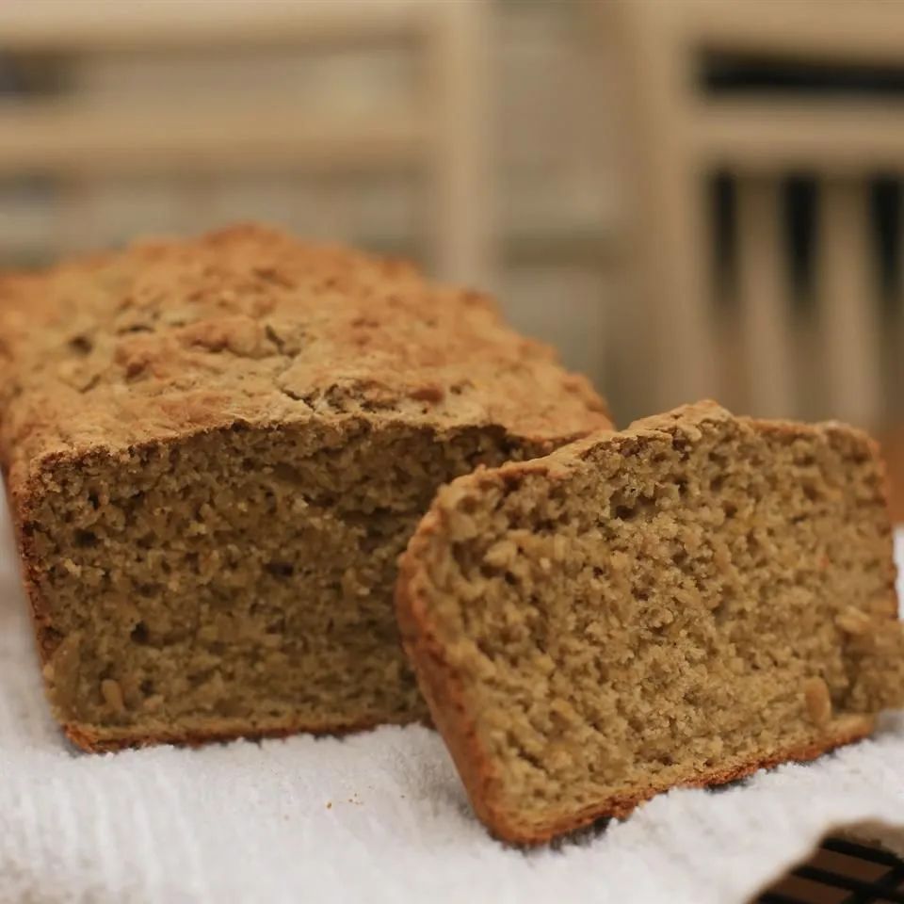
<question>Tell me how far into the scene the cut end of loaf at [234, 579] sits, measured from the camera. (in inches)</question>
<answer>15.7 inches.</answer>
